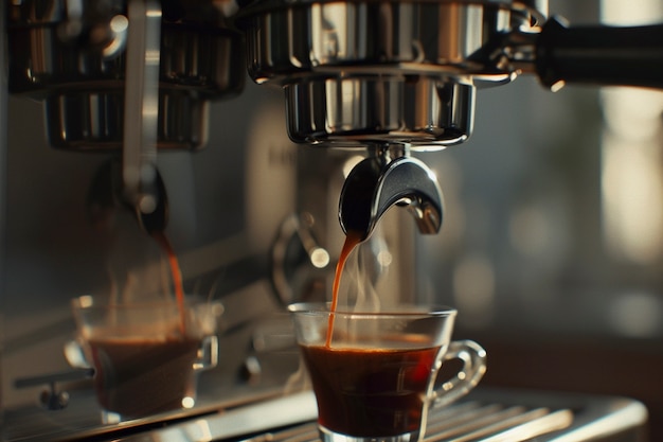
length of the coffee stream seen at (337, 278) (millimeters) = 39
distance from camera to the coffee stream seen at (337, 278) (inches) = 20.0
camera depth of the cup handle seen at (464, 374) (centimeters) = 56.6
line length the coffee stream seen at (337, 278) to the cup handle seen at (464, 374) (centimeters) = 8.7
